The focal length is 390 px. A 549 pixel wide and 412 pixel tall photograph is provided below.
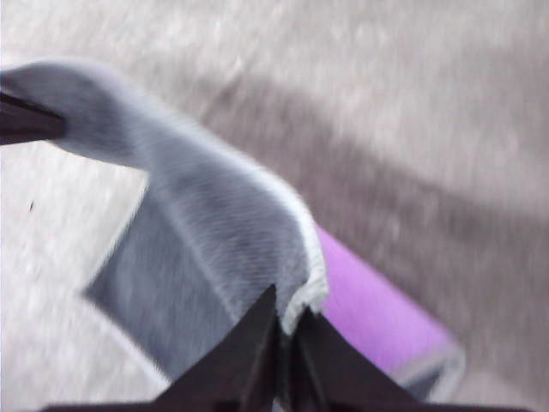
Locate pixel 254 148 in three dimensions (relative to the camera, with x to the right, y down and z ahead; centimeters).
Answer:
(-1.8, -3.7, 25.2)

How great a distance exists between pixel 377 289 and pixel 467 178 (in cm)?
6.6

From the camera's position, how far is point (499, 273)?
0.538 ft

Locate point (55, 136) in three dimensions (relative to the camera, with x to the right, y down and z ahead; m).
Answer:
(-0.114, -0.034, 0.197)

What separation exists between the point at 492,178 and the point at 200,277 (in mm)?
170

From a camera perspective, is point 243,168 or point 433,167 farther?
point 433,167

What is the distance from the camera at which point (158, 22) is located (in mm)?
351

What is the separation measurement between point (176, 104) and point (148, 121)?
0.124m

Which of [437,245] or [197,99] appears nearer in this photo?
[437,245]

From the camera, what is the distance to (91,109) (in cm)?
19.1

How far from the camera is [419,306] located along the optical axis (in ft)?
0.577

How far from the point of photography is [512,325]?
15.7 centimetres

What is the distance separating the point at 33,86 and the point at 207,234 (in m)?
0.111

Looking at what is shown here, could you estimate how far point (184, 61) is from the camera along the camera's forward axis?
12.46 inches

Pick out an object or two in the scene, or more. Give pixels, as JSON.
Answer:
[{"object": "similar shadow band", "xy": [412, 197]}]

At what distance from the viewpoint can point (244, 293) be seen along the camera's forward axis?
0.523 ft

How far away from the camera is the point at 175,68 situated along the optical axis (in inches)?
12.57

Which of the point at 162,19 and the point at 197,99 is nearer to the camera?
the point at 197,99
